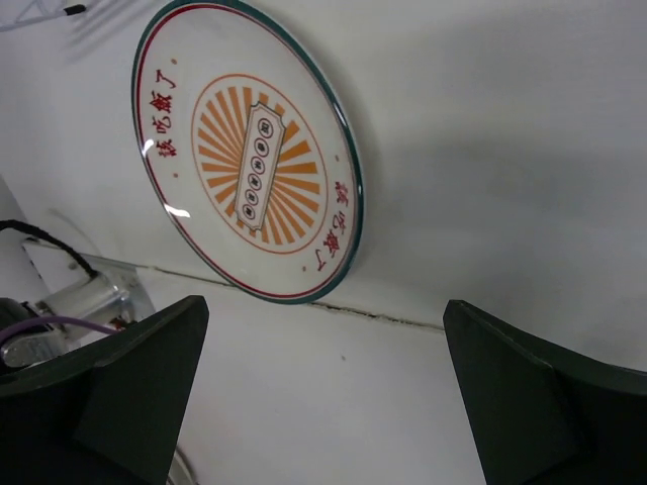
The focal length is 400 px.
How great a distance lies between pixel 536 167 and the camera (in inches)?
6.62

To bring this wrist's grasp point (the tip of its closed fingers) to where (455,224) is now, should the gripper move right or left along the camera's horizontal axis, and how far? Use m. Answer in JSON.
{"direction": "right", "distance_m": 0.066}

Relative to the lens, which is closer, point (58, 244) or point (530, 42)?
point (530, 42)

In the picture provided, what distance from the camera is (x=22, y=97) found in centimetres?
43.3

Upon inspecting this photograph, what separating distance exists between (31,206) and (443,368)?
0.643 metres

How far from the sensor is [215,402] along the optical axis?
20.23 inches

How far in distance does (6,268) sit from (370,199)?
2.642 ft

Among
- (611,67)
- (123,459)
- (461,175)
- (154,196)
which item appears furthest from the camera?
(154,196)

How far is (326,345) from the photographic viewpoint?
1.025ft

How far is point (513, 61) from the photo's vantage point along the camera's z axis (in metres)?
0.155

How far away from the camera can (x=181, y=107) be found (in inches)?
10.80

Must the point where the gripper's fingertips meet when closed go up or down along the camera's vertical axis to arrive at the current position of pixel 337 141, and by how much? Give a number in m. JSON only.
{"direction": "up", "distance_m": 0.078}

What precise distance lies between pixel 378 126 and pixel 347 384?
0.210 m

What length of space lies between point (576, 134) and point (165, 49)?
0.235 meters

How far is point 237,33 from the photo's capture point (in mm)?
216

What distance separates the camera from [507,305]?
207 millimetres

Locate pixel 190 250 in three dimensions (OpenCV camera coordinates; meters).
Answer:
(-0.132, 0.003, 0.372)

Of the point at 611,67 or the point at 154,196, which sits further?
the point at 154,196

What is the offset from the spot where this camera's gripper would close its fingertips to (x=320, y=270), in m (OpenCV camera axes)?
(-0.004, -0.007, 0.112)

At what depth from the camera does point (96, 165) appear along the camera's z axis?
40.7 cm

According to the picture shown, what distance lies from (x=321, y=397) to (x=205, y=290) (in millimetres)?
150

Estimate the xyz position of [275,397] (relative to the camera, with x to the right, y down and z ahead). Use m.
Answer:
(-0.057, 0.154, 0.408)

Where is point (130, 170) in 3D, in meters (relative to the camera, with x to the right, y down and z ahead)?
(-0.187, -0.072, 0.369)

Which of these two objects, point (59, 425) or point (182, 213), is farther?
point (182, 213)

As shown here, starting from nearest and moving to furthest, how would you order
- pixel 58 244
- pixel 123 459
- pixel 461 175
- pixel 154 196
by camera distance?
pixel 123 459, pixel 461 175, pixel 154 196, pixel 58 244

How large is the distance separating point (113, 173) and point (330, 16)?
0.981 ft

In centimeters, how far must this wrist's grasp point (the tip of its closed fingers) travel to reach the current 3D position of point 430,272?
9.7
